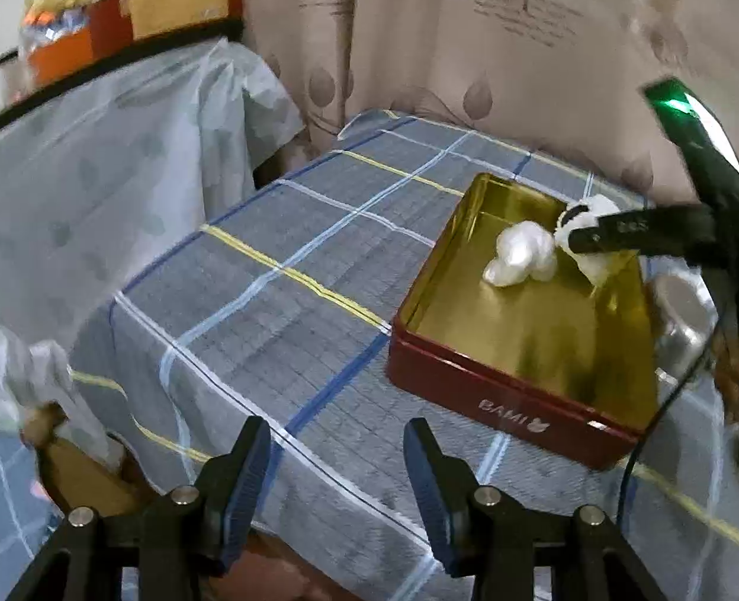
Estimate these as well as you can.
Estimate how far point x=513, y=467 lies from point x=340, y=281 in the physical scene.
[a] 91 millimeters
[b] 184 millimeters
[b] 184 millimeters
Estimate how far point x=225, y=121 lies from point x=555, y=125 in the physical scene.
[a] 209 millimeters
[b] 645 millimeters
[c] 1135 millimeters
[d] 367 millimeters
[b] 645 millimeters
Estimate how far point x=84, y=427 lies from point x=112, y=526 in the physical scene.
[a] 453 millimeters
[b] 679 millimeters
[b] 679 millimeters
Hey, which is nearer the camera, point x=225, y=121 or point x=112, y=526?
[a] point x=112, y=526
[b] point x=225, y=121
[a] point x=112, y=526
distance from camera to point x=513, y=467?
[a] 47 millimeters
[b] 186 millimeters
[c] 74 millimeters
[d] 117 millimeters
[b] 186 millimeters
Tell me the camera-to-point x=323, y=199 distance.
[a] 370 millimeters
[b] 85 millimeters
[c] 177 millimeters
[a] 370 millimeters
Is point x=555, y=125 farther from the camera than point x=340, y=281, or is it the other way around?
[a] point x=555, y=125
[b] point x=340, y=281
[a] point x=555, y=125
